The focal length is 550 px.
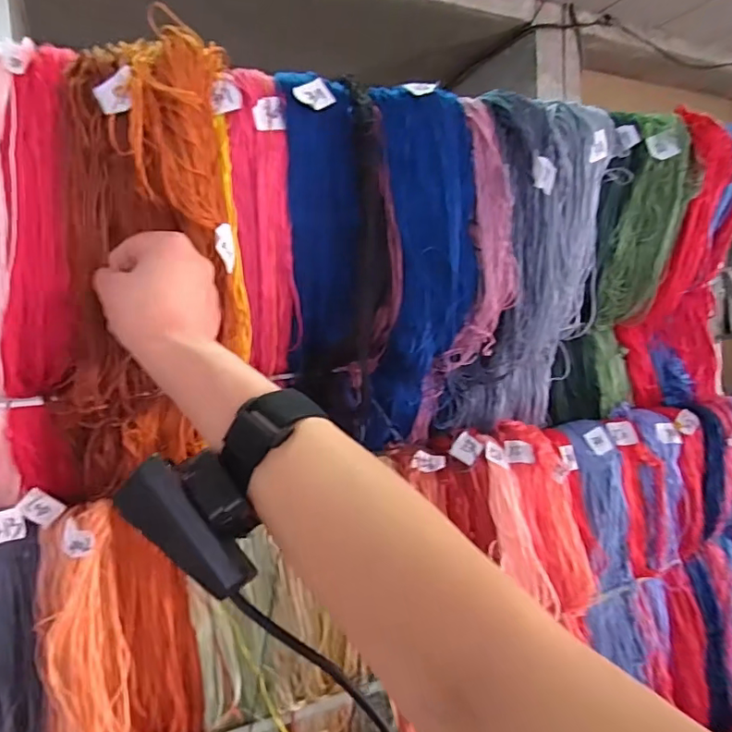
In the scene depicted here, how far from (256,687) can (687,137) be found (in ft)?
1.92

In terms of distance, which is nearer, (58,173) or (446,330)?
(58,173)

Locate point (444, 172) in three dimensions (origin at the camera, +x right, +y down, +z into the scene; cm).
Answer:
(6.0, -15.0, 42.4)

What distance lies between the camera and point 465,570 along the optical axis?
197mm

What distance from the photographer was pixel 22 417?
1.192ft

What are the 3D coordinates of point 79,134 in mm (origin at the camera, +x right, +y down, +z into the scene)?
(-174, -141, 334)

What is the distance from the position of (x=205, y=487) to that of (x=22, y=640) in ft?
0.73

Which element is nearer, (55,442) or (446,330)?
(55,442)

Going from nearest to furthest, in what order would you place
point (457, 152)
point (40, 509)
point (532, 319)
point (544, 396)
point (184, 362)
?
point (184, 362)
point (40, 509)
point (457, 152)
point (532, 319)
point (544, 396)

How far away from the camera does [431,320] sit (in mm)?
438

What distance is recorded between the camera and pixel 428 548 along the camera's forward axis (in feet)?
0.67

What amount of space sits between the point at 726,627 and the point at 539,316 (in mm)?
408

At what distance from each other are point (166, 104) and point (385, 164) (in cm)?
16.1

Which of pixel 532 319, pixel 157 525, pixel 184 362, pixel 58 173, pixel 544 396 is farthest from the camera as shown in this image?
pixel 544 396

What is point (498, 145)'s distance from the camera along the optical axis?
17.33 inches

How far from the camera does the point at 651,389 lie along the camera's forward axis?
586 millimetres

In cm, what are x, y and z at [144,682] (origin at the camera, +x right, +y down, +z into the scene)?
(-15.1, 21.5, 37.3)

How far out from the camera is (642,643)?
0.52 m

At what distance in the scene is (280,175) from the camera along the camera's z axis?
39.2 cm

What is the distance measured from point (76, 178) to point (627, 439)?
0.51 meters

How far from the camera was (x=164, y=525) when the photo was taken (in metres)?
0.24

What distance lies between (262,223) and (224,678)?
32.4 centimetres
